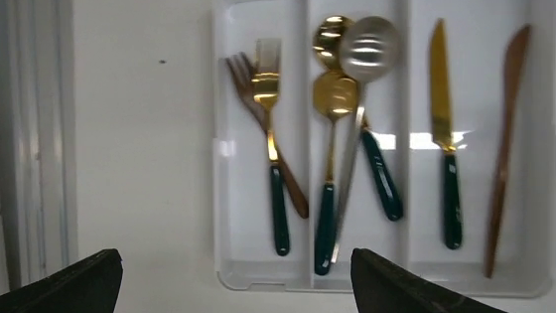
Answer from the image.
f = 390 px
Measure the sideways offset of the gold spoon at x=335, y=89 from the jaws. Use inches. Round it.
right: 3 inches
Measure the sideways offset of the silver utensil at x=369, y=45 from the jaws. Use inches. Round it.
right: 4 inches
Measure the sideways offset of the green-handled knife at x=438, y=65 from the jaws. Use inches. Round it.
right: 7 inches
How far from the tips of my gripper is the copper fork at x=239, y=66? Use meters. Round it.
0.26 meters
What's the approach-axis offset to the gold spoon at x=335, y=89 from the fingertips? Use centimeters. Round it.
22 centimeters
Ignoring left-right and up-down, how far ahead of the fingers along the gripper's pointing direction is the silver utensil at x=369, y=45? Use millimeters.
226 millimeters
